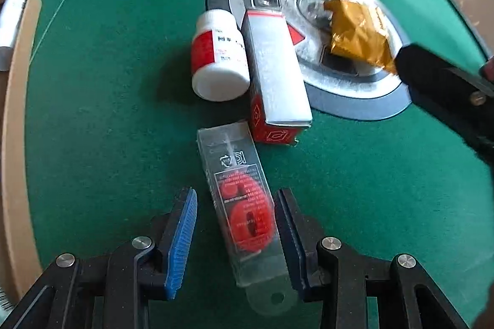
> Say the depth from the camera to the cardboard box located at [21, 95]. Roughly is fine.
The camera is 14 centimetres from the cardboard box located at [21, 95].
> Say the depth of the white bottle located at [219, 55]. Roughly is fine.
The camera is 14 centimetres from the white bottle located at [219, 55].
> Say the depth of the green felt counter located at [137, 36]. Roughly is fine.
The camera is 18 centimetres from the green felt counter located at [137, 36].
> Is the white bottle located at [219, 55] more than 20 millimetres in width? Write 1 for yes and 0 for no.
1
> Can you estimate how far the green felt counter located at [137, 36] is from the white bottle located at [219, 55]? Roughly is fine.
My estimate is 8 centimetres.
